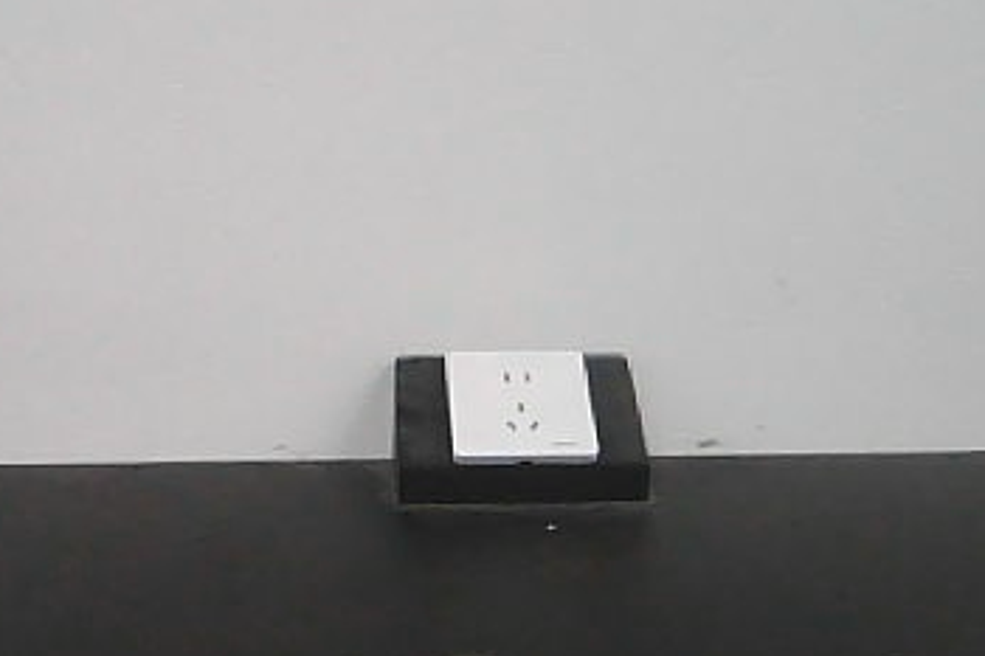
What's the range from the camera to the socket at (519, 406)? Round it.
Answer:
Approximately 0.83 meters
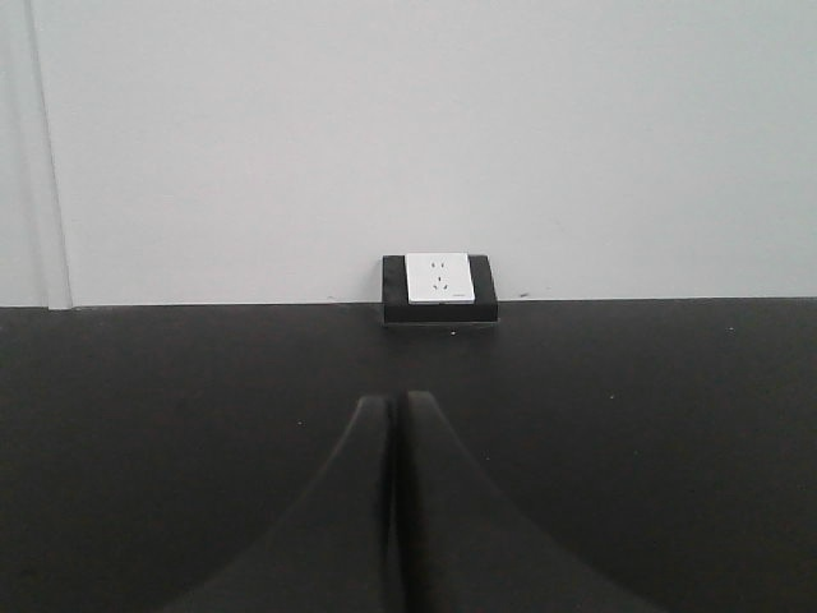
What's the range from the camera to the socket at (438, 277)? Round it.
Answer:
Approximately 0.82 meters
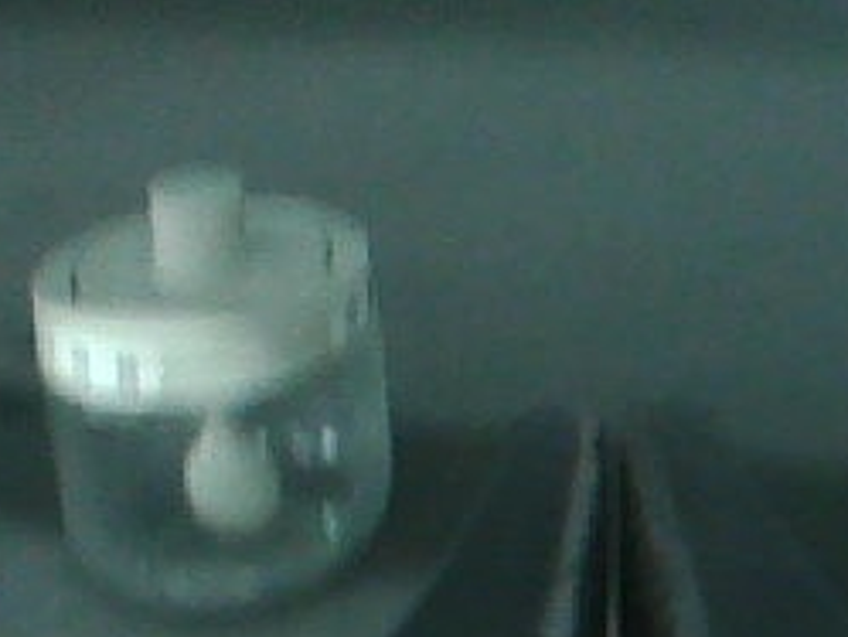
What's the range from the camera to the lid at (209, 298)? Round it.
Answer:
Approximately 0.39 meters
